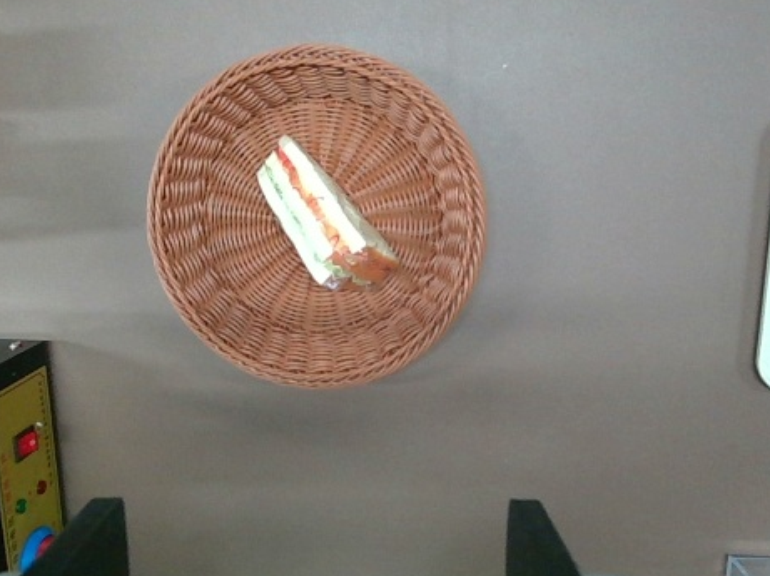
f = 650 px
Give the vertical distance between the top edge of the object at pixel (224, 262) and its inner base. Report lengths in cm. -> 4.5 centimeters
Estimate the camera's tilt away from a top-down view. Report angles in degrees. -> 11 deg
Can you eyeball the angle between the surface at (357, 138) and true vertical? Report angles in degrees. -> 90 deg
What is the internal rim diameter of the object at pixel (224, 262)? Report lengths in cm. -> 27.4 centimeters
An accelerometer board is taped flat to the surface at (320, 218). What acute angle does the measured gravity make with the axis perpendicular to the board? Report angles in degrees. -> 40 deg
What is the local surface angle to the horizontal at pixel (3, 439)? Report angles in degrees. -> 89 deg
